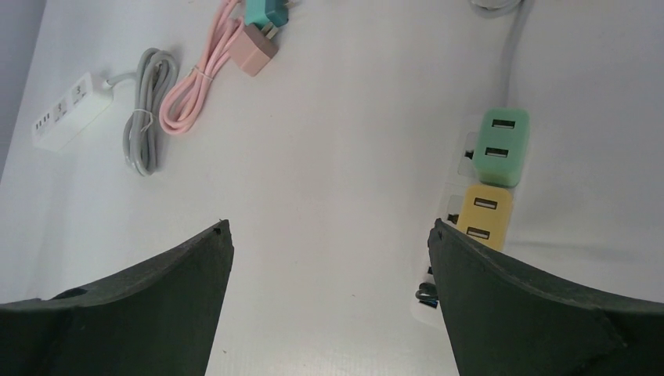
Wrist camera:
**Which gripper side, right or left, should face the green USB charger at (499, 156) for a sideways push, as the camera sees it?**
right

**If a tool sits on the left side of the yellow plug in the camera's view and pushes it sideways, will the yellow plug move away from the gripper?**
yes

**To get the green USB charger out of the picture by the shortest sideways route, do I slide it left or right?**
right

